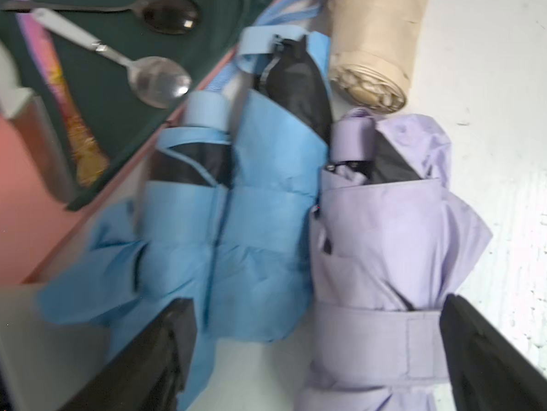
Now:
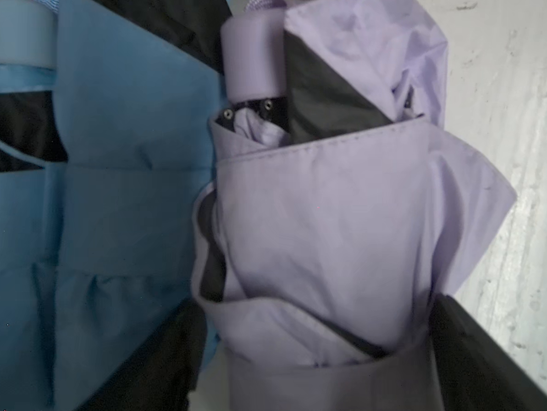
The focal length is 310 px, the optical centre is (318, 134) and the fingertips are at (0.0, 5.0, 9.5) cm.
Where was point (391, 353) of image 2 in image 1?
[418, 310]
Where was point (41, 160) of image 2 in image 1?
[216, 182]
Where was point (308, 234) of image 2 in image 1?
[377, 232]
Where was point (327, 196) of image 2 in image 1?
[388, 213]
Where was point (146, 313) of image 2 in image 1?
[277, 273]
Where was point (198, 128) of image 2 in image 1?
[313, 173]
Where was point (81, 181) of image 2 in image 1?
[251, 194]
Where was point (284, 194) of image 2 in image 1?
[365, 209]
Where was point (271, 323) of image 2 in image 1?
[355, 277]
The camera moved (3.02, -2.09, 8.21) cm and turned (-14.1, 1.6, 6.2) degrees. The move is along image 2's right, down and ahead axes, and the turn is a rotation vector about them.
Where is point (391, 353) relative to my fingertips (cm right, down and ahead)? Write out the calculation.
In image 1: (418, 310)
Lens distortion: small
With the camera's turn undone = (418, 310) rotated by (14.1, -1.6, -6.2) degrees = (412, 209)
Shift in y = 209 − 353 = -144 px
Pixels from centre = 209 − 134 = 75 px
Depth = (focal length × move down − pixels from centre × move ahead) / shift = (310 × (-2.09) − 75 × 8.21) / (-144) = (-647.9 − 615.75) / (-144) = -1263.65 / (-144) = 8.8 cm
Right of the camera ≈ 2.1 cm
Down from the camera ≈ 5.8 cm
From the fingertips = (right, down, depth) − fingertips = (2.1, 5.8, 8.8) − (0.0, 5.0, 9.5) = (2.1, 0.8, -0.7) cm
Between the fingers? maybe
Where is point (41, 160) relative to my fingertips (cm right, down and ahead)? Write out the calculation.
In image 1: (216, 182)
Lens distortion: small
With the camera's turn undone = (216, 182) rotated by (14.1, -1.6, -6.2) degrees = (209, 117)
Shift in x = 209 − 41 = 168 px
Pixels from centre = 209 − 318 = -109 px
Depth = (focal length × move right − pixels from centre × move ahead) / shift = (310 × 3.02 − (-109) × 8.21) / 168 = (936.2 − (-894.89)) / 168 = 1831.09 / 168 = 10.9 cm
Right of the camera = (x − centre x) × depth / focal length = (41 − 318) × 10.9 / 310 = -9.7 cm
Down from the camera = (y − centre y) × depth / focal length = (160 − 134) × 10.9 / 310 = 0.9 cm
From the fingertips = (right, down, depth) − fingertips = (-9.7, 0.9, 10.9) − (0.0, 5.0, 9.5) = (-9.7, -4.1, 1.4) cm
Between the fingers? no
